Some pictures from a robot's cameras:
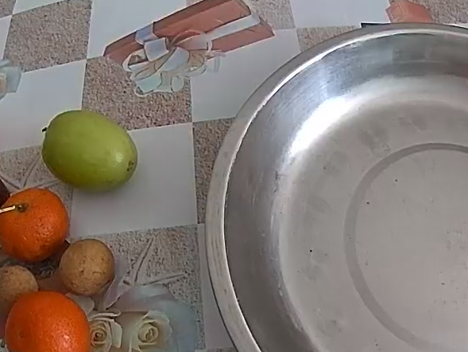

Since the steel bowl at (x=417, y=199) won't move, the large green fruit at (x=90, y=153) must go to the right in the image to meet it.
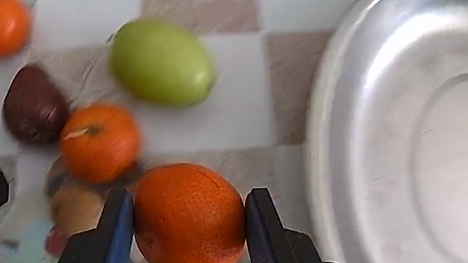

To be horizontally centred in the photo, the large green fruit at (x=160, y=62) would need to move right.
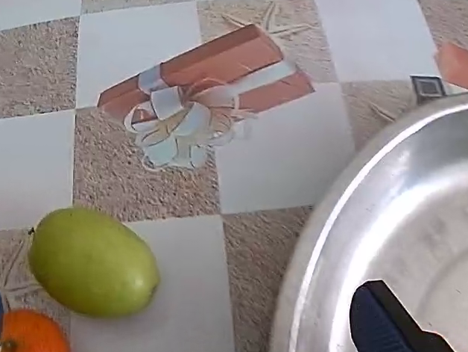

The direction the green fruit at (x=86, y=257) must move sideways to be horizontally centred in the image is right.
